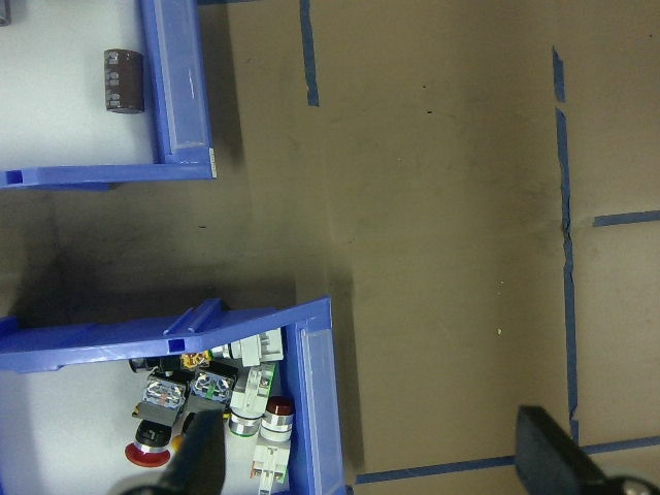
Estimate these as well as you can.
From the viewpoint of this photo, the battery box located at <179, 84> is 37 cm away.
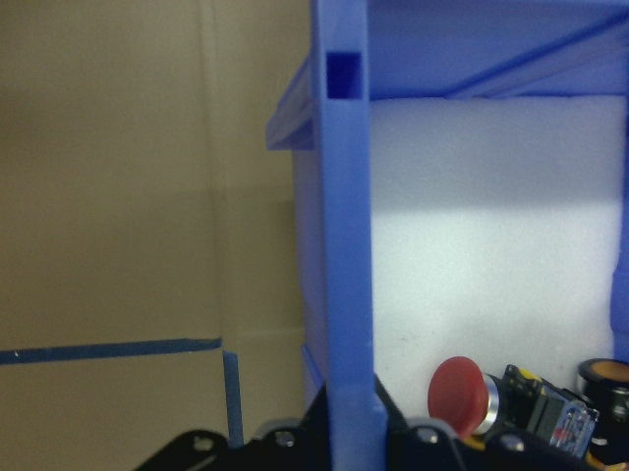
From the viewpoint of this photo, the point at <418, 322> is 28 cm away.
